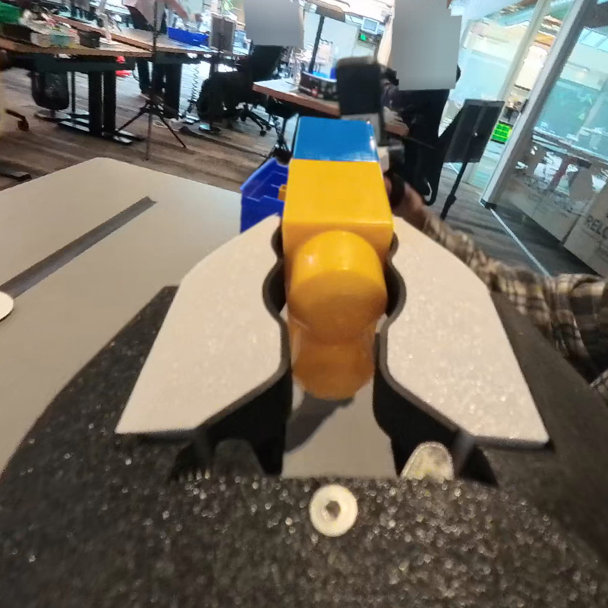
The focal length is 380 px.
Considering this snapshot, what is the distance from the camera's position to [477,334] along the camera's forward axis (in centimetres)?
8.0

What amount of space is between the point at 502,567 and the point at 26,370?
1.309 ft

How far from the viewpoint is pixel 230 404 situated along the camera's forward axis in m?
0.071

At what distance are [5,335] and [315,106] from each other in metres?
1.583

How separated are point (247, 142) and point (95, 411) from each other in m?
4.258

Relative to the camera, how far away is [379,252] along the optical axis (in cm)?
10.7

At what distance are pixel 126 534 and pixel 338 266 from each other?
0.209 ft

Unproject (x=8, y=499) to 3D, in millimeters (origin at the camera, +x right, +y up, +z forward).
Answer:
(-41, -26, 62)

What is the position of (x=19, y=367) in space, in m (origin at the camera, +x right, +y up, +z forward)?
(-0.236, -0.048, 0.354)

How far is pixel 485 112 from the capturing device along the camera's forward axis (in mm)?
1567

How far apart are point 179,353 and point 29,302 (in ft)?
1.378

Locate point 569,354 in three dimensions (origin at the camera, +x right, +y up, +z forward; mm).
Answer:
(315, -55, 430)

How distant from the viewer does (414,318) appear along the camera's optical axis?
0.084 m

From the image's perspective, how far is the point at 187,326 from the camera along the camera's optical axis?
8.5 cm

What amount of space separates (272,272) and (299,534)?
60 millimetres

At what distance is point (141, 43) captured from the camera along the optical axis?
268.3 centimetres

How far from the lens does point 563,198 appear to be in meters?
2.953

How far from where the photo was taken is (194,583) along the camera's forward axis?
0.163 ft
